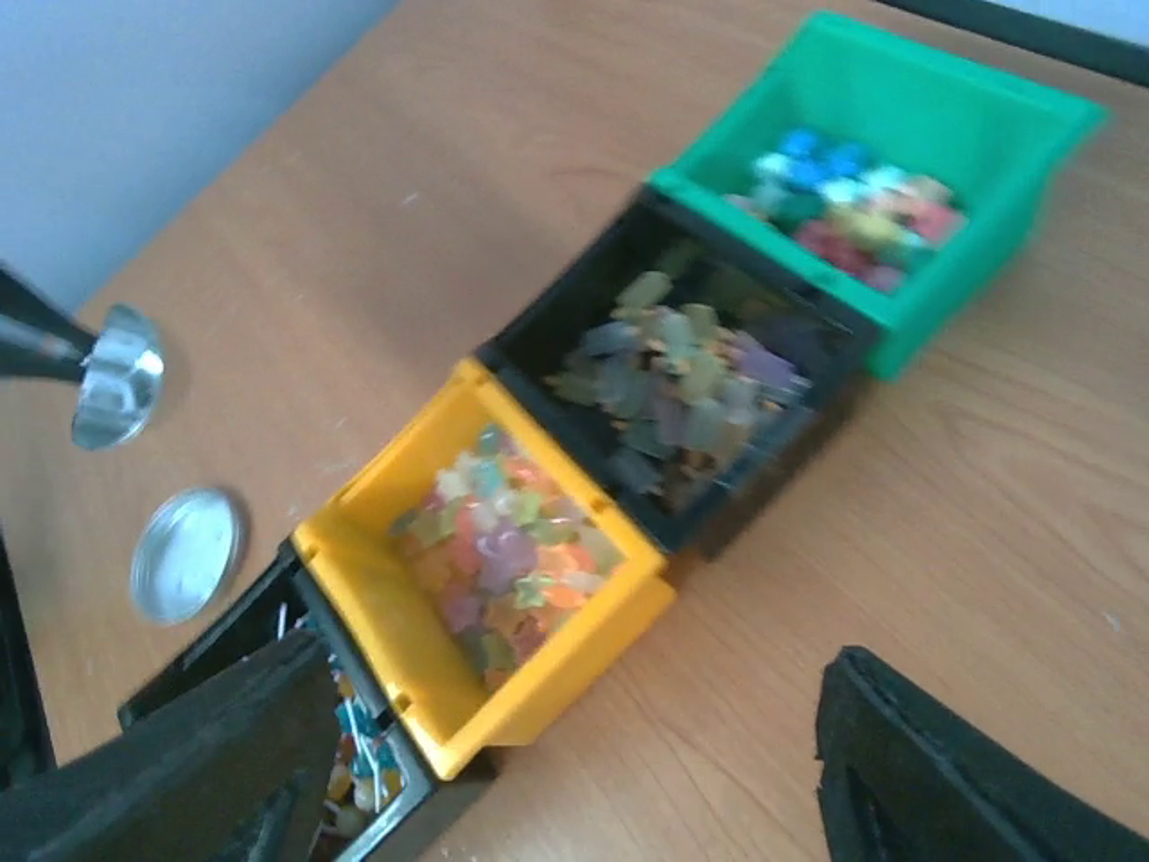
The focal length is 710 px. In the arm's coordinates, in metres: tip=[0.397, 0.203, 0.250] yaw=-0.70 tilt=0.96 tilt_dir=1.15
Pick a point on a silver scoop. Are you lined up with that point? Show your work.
Silver scoop: pixel (114, 367)
Spot straight below the gripper: (788, 744)
Gap right in the picture ≈ -0.265 m
Gap up in the picture ≈ 0.152 m
Picture right, in the arm's axes = (cos(yaw), sin(yaw)) = (cos(-0.70), sin(-0.70)) = (0.765, -0.644)
Picture up, in the arm's axes = (-sin(yaw), cos(yaw)) = (0.644, 0.765)
Move = gap right × picture right + gap up × picture up = -0.265 × (0.765, -0.644) + 0.152 × (0.644, 0.765) = (-0.105, 0.287) m
New position = tip + move = (0.397, 0.203) + (-0.105, 0.287) = (0.292, 0.490) m
Distance to move = √((-0.105)² + 0.287²) = 0.306 m
Lined up (within 0.02 m)? 0.306 ≥ 0.02, so no
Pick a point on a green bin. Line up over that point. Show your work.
Green bin: pixel (959, 121)
Spot straight below the gripper: (788, 744)
Gap right in the picture ≈ 0.112 m
Gap up in the picture ≈ 0.255 m
Picture right, in the arm's axes = (cos(yaw), sin(yaw)) = (cos(-0.70), sin(-0.70)) = (0.765, -0.644)
Picture up, in the arm's axes = (-sin(yaw), cos(yaw)) = (0.644, 0.765)
Move = gap right × picture right + gap up × picture up = 0.112 × (0.765, -0.644) + 0.255 × (0.644, 0.765) = (0.250, 0.123) m
New position = tip + move = (0.397, 0.203) + (0.250, 0.123) = (0.647, 0.326) m
Distance to move = √(0.250² + 0.123²) = 0.279 m
Lined up before moving (within 0.02 m)? 0.279 ≥ 0.02, so no
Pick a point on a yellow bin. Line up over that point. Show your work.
Yellow bin: pixel (440, 699)
Spot straight below the gripper: (788, 744)
Gap right in the picture ≈ -0.131 m
Gap up in the picture ≈ 0.015 m
Picture right, in the arm's axes = (cos(yaw), sin(yaw)) = (cos(-0.70), sin(-0.70)) = (0.765, -0.644)
Picture up, in the arm's axes = (-sin(yaw), cos(yaw)) = (0.644, 0.765)
Move = gap right × picture right + gap up × picture up = -0.131 × (0.765, -0.644) + 0.015 × (0.644, 0.765) = (-0.091, 0.096) m
New position = tip + move = (0.397, 0.203) + (-0.091, 0.096) = (0.306, 0.299) m
Distance to move = √((-0.091)² + 0.096²) = 0.132 m
Lined up before moving (within 0.02 m)? 0.132 ≥ 0.02, so no
